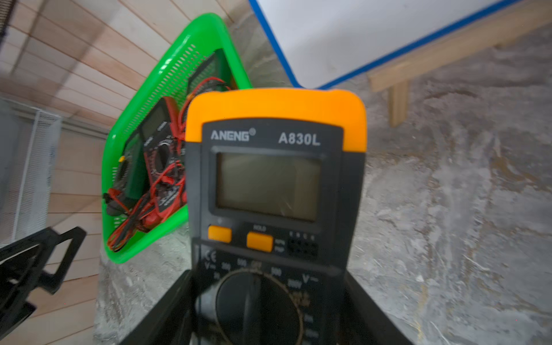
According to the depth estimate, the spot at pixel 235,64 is 0.237 m from the camera.
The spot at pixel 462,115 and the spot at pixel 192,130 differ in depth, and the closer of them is the spot at pixel 192,130.
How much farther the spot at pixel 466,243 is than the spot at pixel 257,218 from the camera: 0.107 m.
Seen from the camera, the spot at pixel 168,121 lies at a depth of 0.317 m.
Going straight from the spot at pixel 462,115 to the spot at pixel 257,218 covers 0.245 m.
